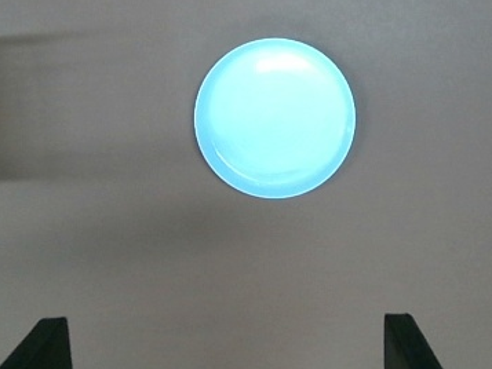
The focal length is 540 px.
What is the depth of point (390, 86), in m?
0.621
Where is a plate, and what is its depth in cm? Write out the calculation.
Pixel: (274, 119)
Opposite edges: (193, 119), (356, 119)
Size in pixels = 356 - 193 = 163 px
Actual size ~ 18.8 cm
Depth = focal length * actual size / size in pixels = 540 * 18.8 / 163 = 62.3 cm
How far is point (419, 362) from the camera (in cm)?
12.0
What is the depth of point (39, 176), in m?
0.647
